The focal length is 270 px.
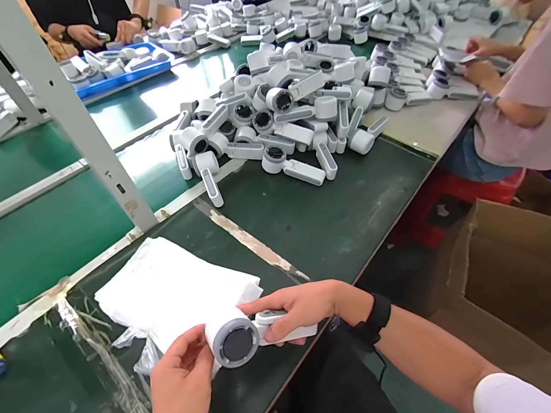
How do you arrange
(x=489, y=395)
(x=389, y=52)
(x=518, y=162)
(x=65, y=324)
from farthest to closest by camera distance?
1. (x=389, y=52)
2. (x=518, y=162)
3. (x=65, y=324)
4. (x=489, y=395)

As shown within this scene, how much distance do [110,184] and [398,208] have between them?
23.81 inches

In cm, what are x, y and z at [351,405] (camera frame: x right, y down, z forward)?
(14.8, 38.8, 52.0)

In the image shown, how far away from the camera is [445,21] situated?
3.708 ft

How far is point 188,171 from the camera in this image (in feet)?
2.28

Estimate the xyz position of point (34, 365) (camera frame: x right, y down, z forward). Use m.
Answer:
(-0.400, 0.263, 0.443)

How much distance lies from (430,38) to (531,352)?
3.744 feet

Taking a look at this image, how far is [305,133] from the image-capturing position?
71.0 cm

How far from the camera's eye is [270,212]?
2.058 feet

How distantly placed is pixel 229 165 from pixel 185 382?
0.51 m

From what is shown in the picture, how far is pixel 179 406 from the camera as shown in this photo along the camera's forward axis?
0.29 metres

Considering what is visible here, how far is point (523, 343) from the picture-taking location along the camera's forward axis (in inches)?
22.84

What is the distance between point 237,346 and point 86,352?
297mm

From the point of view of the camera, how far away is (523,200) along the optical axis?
1.32 m

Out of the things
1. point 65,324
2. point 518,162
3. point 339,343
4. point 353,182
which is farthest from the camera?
point 518,162

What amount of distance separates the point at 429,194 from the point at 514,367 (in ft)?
2.15

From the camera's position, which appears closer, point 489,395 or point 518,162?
point 489,395

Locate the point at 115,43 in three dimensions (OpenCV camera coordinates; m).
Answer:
(-0.746, -0.763, 1.247)

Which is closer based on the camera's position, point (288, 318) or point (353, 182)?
point (288, 318)

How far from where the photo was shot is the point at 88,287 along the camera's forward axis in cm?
50.6

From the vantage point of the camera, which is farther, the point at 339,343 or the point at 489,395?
the point at 339,343

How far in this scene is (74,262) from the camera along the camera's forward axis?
592mm

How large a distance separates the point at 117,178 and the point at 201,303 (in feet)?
0.88
